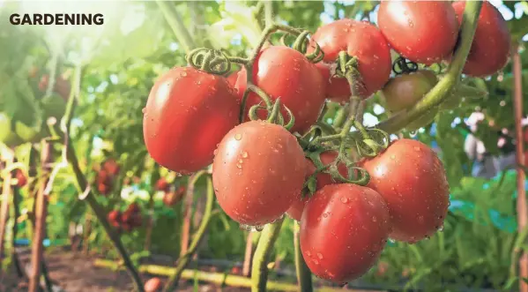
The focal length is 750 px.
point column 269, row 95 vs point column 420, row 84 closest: point column 269, row 95
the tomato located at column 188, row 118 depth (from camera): 0.509m
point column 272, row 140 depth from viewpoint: 0.476m
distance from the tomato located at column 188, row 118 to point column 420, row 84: 0.206m
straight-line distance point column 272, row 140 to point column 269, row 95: 0.052m
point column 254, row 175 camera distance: 0.478m
